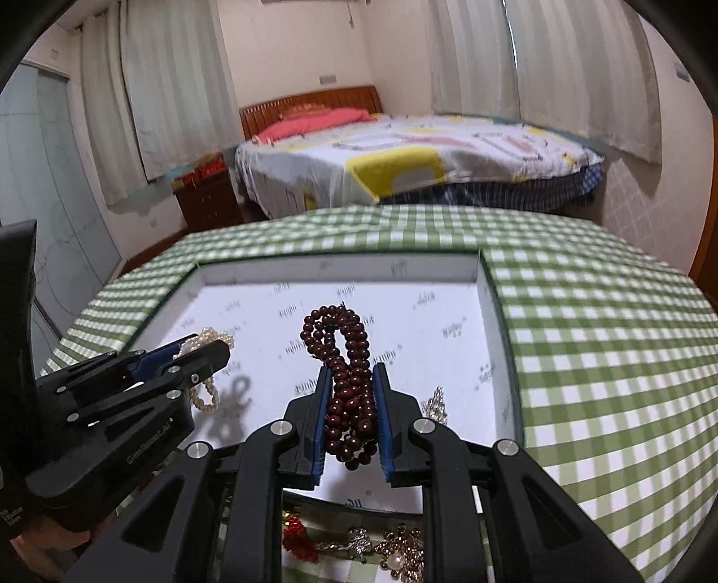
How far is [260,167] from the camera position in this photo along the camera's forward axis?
1.142 metres

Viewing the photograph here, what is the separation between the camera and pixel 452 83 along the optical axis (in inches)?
52.49

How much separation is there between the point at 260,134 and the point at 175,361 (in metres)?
2.289

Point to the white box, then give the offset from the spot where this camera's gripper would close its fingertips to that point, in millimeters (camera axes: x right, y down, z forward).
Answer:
(486, 292), offset (108, -49, 72)

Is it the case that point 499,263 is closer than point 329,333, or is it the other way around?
point 329,333

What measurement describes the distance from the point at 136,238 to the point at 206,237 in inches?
85.70

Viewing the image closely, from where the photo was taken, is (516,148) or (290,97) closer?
(516,148)

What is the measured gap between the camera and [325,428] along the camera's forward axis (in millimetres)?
88

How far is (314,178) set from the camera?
0.588 meters

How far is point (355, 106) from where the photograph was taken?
2169 millimetres

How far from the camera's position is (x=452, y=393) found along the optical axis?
0.165 m

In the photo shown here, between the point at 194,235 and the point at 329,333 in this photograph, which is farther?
the point at 194,235

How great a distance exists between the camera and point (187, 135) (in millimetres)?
1639

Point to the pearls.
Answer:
[204, 398]

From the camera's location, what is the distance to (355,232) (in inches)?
13.42

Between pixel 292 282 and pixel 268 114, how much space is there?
239.1 centimetres

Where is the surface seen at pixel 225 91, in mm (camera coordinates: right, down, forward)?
(-1016, -1755, 1544)

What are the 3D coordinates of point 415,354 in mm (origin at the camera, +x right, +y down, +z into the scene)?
(47, 35, 195)

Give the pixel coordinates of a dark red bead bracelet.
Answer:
(348,358)

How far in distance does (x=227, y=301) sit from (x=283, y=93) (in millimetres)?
2542
